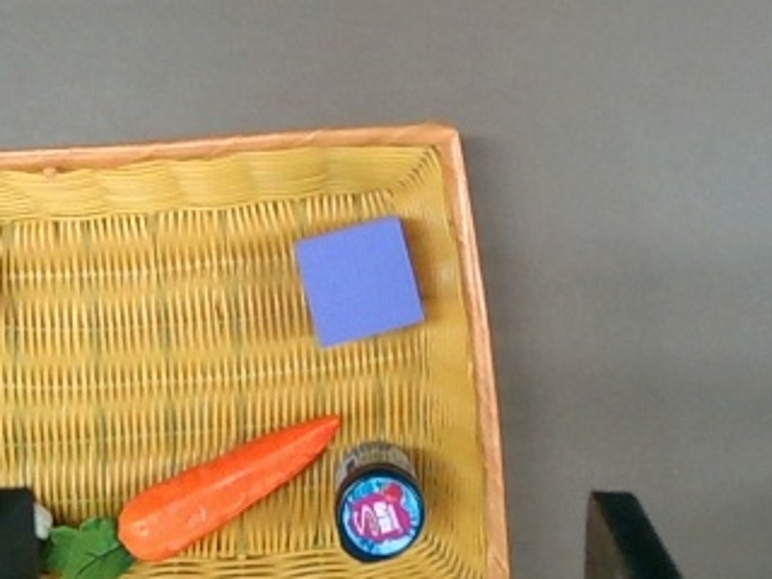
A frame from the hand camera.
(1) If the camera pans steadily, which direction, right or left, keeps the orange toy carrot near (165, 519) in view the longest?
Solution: Left.
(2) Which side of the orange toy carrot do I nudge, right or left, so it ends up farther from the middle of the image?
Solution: Right.
